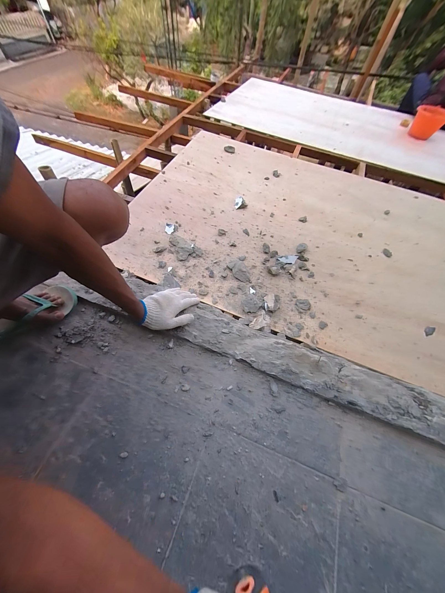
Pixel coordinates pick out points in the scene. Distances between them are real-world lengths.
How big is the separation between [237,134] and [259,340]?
1.528m

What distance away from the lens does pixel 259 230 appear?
0.976m

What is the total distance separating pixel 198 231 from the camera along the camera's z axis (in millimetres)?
955

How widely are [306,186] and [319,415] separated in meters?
1.136

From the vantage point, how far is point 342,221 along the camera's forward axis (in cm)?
102.5

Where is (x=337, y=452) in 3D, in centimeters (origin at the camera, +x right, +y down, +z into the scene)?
(26.0, 35.4, 46.3)

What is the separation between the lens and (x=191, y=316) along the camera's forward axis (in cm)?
56.5

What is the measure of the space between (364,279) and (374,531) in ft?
2.501

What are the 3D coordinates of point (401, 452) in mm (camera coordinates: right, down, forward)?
(407, 356, 466)

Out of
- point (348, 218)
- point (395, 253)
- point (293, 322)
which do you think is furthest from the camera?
point (348, 218)

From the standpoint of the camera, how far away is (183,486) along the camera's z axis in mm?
419

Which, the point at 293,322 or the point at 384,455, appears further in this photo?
the point at 293,322

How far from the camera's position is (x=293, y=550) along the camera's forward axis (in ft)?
1.244

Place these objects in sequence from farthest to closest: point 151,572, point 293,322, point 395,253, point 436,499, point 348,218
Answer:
point 348,218 > point 395,253 > point 293,322 > point 436,499 > point 151,572

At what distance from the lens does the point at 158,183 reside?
1.091 metres

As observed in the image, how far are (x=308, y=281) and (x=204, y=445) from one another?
0.685m

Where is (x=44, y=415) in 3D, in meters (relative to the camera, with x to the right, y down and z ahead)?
(-0.410, 0.275, 0.472)

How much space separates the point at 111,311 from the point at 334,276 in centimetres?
85.6

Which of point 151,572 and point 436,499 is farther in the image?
point 436,499

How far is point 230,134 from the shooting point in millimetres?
1486

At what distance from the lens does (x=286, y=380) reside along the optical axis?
0.529m

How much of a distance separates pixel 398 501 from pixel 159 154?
1.695 metres

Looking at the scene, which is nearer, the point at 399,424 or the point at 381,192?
the point at 399,424
